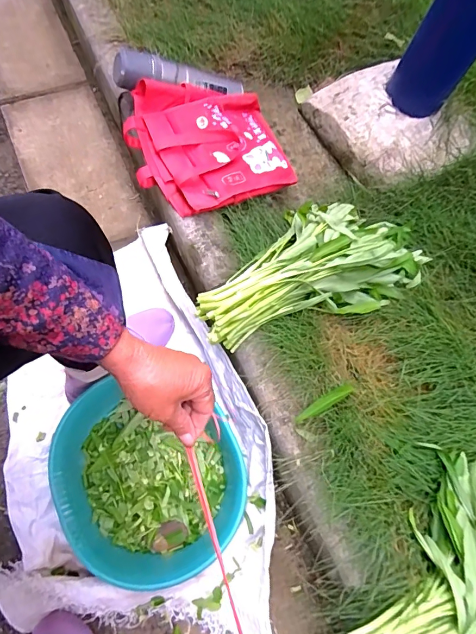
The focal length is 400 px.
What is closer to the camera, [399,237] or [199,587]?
[199,587]

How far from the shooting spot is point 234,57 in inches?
38.48

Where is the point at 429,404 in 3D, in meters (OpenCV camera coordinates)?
(0.323, 0.149, 0.719)

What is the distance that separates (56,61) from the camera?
1077 millimetres

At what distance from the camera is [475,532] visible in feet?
1.949

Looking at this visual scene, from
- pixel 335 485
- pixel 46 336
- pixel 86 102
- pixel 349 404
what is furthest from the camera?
pixel 86 102

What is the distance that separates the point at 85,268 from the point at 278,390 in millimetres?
407

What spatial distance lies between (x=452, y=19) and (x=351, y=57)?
0.325 m

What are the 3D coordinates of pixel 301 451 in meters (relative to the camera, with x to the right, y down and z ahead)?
(0.094, 0.208, 0.627)

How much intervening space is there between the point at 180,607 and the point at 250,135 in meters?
0.878

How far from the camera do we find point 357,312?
2.386 feet

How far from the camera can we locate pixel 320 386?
65.8cm

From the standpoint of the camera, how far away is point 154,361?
0.340 m

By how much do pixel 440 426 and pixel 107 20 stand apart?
1107mm

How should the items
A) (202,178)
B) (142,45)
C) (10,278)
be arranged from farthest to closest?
(142,45), (202,178), (10,278)

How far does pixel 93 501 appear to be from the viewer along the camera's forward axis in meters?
0.658

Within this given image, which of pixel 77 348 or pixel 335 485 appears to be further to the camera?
pixel 335 485

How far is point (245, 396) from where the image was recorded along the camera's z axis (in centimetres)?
69.6

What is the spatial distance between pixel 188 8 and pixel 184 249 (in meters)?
0.731

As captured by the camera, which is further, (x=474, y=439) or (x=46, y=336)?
(x=474, y=439)

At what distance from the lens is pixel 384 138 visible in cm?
87.8

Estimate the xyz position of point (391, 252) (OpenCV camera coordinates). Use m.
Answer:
(0.256, -0.110, 0.703)

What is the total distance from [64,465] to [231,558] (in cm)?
31.3
